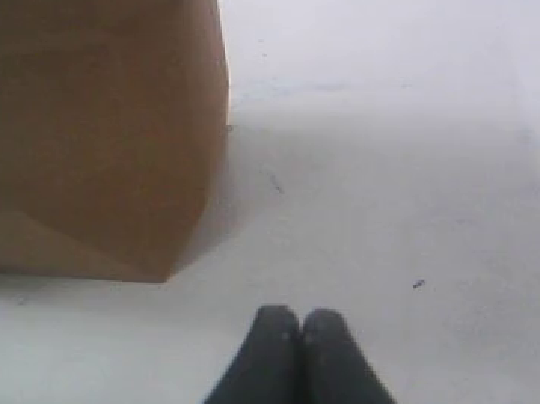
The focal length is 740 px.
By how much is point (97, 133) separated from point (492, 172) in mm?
224

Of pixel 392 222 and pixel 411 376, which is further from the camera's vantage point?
pixel 392 222

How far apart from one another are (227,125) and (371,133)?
3.58 inches

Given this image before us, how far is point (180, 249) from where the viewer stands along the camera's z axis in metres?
0.38

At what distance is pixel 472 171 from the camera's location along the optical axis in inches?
16.48

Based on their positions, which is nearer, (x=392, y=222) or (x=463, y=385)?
(x=463, y=385)

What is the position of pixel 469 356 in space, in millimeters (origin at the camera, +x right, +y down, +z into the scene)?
(85, 66, 319)

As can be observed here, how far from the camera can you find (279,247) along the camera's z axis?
14.96 inches

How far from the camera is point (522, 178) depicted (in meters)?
0.41

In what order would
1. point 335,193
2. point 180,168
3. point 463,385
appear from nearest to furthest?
point 463,385, point 180,168, point 335,193

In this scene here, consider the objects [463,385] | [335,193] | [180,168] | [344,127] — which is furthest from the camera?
[344,127]

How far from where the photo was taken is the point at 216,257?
0.38 m

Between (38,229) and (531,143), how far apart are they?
0.28 meters

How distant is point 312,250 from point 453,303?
2.93 inches

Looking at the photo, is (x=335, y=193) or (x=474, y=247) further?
(x=335, y=193)

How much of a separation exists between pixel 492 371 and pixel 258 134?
21.2cm

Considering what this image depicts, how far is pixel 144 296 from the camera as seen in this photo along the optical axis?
361 millimetres

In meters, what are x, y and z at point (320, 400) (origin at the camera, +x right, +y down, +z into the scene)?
(0.006, 0.024, 0.090)

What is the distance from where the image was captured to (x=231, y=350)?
0.33 metres

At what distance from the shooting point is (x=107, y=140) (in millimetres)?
316

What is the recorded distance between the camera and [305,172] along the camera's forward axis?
428 mm

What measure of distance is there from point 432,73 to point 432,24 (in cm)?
7.9

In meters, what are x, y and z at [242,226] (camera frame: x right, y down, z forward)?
(-0.015, 0.013, 0.394)
